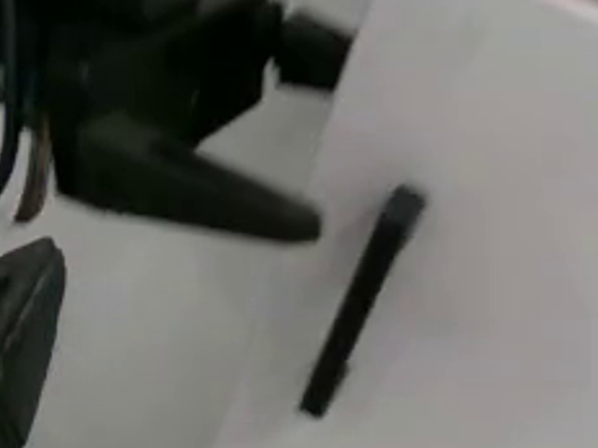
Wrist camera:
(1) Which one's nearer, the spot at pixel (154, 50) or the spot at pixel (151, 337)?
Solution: spot at pixel (154, 50)
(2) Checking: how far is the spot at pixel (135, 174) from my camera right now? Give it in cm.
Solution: 25.5
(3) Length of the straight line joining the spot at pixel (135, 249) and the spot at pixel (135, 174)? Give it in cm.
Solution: 38.3
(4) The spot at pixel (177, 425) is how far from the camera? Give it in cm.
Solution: 64.2
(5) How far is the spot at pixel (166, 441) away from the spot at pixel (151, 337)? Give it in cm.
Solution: 8.6
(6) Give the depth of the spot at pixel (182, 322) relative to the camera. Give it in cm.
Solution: 60.8
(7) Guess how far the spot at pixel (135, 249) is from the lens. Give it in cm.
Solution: 63.0
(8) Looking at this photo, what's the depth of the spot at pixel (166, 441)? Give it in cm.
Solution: 65.6
